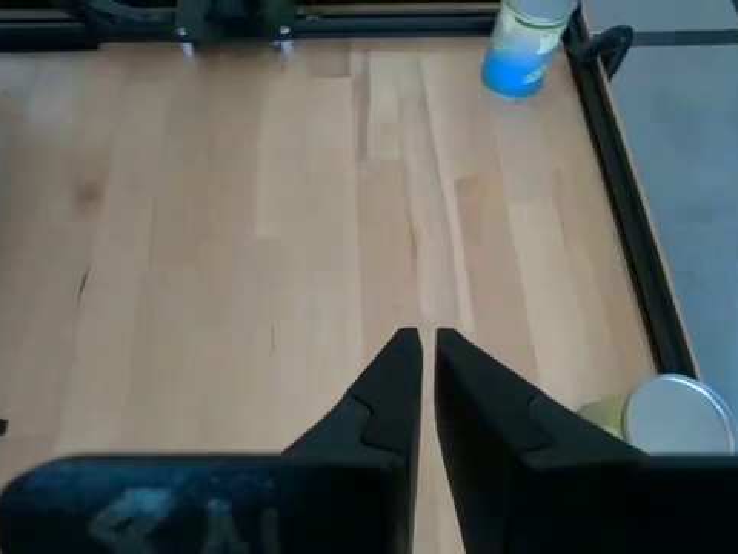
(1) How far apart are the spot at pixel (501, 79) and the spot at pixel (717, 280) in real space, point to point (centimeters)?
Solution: 117.9 centimeters
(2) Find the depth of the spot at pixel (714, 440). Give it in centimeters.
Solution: 29.3 centimeters
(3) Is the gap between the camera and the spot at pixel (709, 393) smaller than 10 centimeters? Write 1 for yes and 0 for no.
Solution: 0
